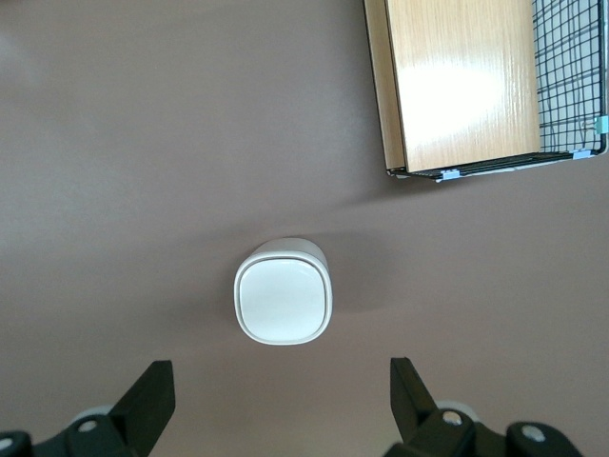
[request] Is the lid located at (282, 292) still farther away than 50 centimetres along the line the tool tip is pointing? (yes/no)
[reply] No.
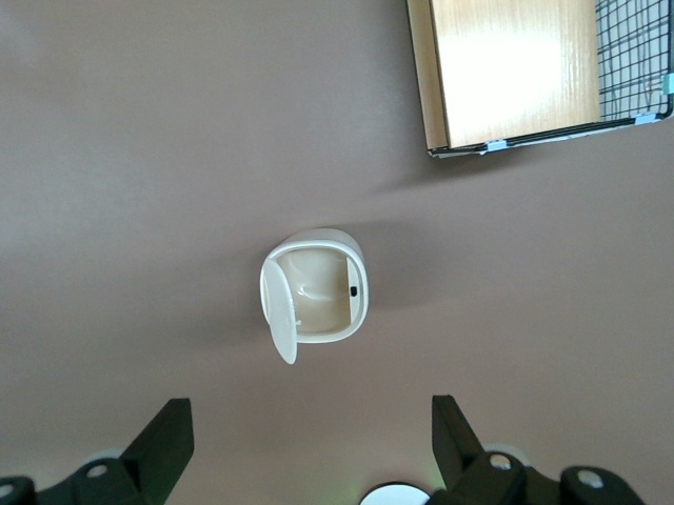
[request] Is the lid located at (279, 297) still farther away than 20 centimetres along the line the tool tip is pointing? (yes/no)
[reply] Yes.
